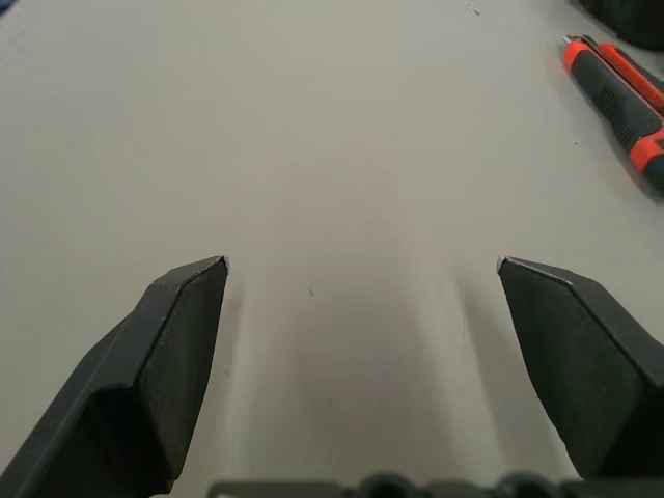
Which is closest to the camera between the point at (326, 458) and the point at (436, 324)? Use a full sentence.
Of the point at (326, 458) and the point at (436, 324), nearest the camera position is the point at (326, 458).
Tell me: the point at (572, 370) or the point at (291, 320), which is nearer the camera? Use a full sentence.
Weighing the point at (572, 370) against the point at (291, 320) for camera distance, the nearer is the point at (572, 370).
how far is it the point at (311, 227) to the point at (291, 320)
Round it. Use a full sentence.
The straight-line distance between the point at (311, 227) and the point at (291, 320) is 3 centimeters.
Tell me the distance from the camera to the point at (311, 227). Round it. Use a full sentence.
The depth of the point at (311, 227) is 14 centimeters.
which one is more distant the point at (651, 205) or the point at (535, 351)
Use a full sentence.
Of the point at (651, 205) and the point at (535, 351), the one with the larger depth is the point at (651, 205).
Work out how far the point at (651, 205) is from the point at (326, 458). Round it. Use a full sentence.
From the point at (651, 205) to the point at (326, 458) it is 15 centimeters.
